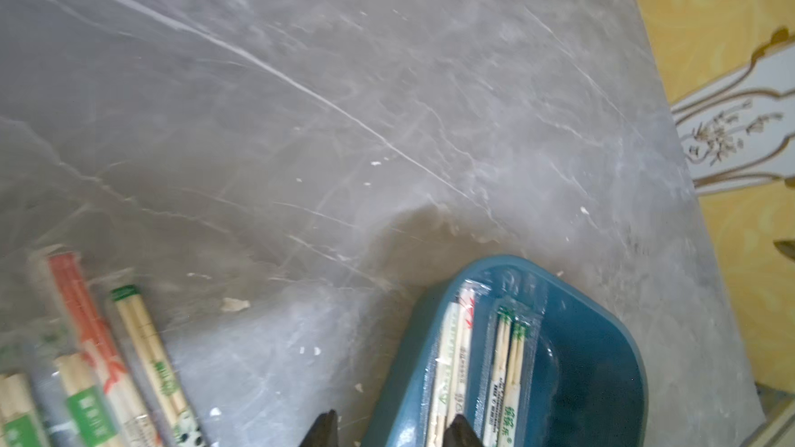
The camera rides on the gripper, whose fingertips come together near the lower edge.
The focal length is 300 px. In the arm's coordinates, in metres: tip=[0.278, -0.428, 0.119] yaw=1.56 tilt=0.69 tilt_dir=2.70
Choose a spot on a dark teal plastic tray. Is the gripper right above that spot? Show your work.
Dark teal plastic tray: at (582, 440)
Where the gripper would land: (330, 369)
Offset right in the image ≈ 0.175 m
Offset up in the image ≈ -0.050 m
Image right, in the arm's axes = (cos(yaw), sin(yaw)) = (cos(1.56), sin(1.56)) = (0.011, 1.000)
Image up, in the arm's axes = (-sin(yaw), cos(yaw)) = (-1.000, 0.011)
Move = offset right × image right + offset up × image up = 0.175 × (0.011, 1.000) + (-0.050) × (-1.000, 0.011) = (0.052, 0.174) m
Goal = tip + move = (0.278, -0.428) + (0.052, 0.174) = (0.330, -0.254) m
Length of the move = √(0.052² + 0.174²) = 0.182 m
Lined up (within 0.02 m)? 0.182 ≥ 0.02, so no
